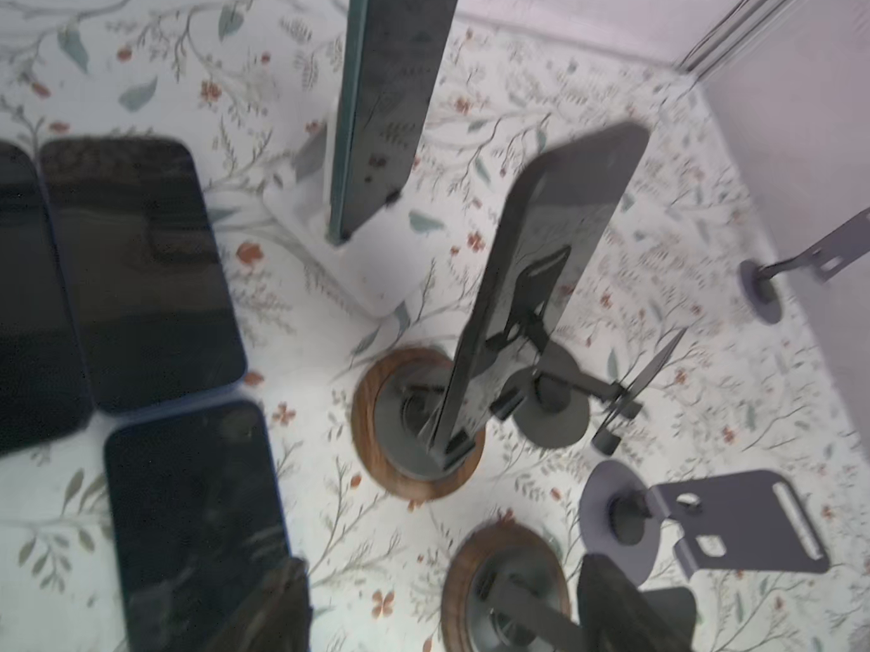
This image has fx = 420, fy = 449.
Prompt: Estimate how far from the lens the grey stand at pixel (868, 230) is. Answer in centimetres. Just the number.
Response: 45.5

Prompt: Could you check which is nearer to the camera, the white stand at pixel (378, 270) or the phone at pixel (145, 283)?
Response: phone

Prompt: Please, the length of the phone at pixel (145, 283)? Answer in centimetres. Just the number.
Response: 14.7

